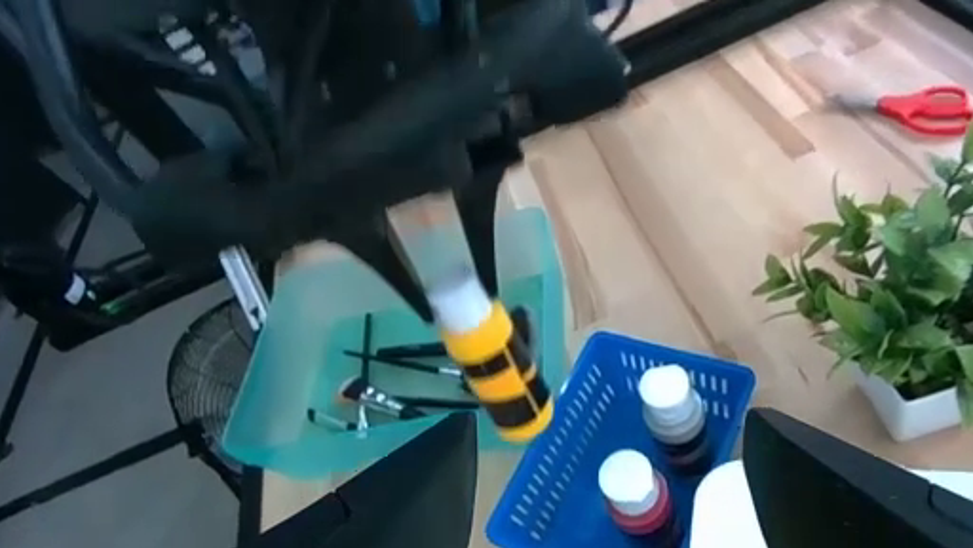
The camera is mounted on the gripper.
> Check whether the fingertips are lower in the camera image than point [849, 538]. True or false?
false
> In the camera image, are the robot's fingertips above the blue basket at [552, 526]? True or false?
true
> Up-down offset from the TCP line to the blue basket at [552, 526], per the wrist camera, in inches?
7.9 inches down
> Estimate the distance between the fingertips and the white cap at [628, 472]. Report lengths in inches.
8.1 inches
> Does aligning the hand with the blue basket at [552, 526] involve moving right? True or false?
false
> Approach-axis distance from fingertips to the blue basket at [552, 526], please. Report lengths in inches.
9.5 inches
